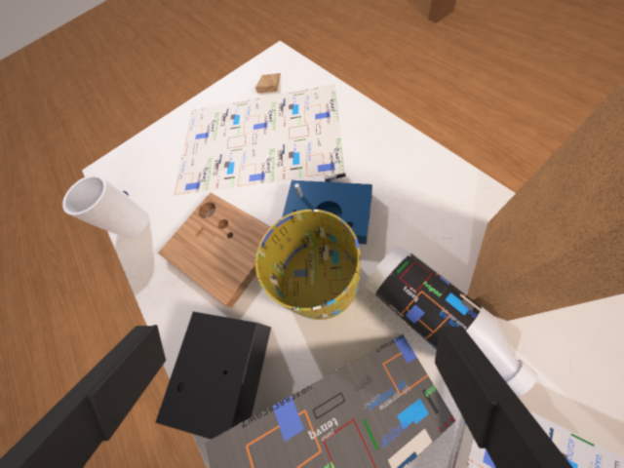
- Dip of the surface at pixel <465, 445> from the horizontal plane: 90 degrees
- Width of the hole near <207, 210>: 1 in
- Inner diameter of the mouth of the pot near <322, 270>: 4 in
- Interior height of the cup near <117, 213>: 3 in
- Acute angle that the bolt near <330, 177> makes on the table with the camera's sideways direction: 9 degrees
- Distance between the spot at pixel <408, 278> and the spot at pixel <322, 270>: 5 in
